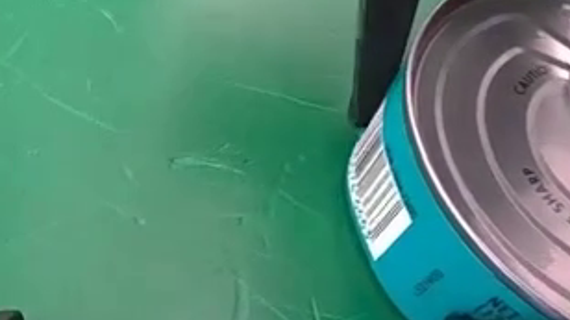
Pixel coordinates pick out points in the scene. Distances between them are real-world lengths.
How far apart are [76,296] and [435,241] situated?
65 millimetres

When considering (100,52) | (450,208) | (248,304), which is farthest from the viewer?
(100,52)

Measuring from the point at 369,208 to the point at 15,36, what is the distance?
0.09 metres

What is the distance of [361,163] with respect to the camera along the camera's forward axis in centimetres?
12.0

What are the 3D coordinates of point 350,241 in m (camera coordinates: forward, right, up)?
(0.132, 0.014, -0.018)

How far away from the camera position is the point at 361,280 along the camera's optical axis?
127 mm

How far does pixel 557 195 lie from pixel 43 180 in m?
0.10

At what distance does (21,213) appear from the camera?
116 millimetres

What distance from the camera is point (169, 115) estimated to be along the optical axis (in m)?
0.14

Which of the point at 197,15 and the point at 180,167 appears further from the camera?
the point at 197,15

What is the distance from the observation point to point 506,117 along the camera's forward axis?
109mm

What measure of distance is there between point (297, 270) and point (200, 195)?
0.086 ft

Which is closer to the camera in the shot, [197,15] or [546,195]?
[546,195]

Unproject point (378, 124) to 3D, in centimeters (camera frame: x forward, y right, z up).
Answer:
(11.7, 1.7, 0.6)

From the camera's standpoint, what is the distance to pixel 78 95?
5.33 inches

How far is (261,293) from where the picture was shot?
12.0cm

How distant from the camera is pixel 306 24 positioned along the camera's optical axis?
0.547 ft

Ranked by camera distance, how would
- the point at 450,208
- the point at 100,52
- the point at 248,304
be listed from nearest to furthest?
the point at 450,208
the point at 248,304
the point at 100,52

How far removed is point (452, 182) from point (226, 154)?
0.05m

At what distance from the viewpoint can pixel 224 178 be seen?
0.13 m

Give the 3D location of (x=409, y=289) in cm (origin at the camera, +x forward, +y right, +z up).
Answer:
(11.2, 2.2, -2.4)

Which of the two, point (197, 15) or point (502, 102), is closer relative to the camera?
point (502, 102)

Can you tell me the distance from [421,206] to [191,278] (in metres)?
0.05
